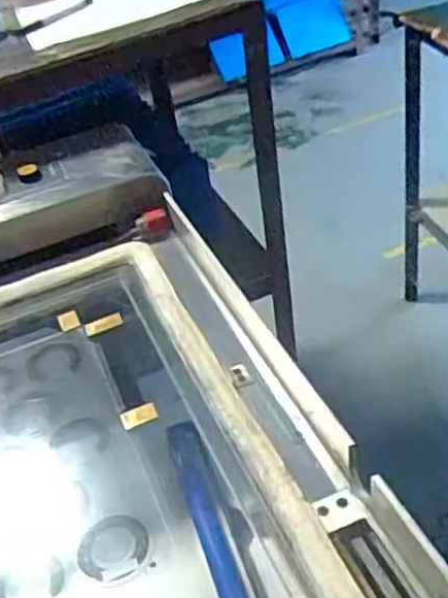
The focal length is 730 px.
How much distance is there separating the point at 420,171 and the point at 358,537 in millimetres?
1611

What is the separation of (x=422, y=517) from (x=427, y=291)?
0.73 meters

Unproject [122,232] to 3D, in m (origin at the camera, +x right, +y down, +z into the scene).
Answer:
(-0.123, -0.080, 0.870)

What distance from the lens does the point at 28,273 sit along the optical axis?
2.662ft

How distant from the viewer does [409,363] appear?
1918 mm

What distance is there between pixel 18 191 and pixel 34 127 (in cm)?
12.5

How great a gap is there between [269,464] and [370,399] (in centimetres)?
134.6

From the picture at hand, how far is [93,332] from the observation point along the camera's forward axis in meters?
0.72

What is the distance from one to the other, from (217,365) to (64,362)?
0.499 ft

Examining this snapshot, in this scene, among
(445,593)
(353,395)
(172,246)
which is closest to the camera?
(445,593)

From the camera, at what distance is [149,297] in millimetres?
746

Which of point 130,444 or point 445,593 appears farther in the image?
point 130,444

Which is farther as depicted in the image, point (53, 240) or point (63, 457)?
point (53, 240)

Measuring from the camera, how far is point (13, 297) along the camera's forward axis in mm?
774

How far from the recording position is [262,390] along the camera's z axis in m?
0.64

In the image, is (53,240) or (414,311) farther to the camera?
(414,311)

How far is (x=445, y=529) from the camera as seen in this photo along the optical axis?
5.325 ft

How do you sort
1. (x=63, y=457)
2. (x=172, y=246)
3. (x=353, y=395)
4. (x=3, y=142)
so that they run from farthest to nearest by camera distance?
(x=353, y=395)
(x=3, y=142)
(x=172, y=246)
(x=63, y=457)

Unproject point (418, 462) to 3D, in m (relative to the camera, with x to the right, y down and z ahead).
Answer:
(0.466, 0.391, 1.742)

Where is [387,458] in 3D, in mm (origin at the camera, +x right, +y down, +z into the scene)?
(396, 385, 1760)

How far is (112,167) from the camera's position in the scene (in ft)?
2.88

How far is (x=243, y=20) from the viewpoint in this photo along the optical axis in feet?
3.29

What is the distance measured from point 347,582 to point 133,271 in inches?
16.47
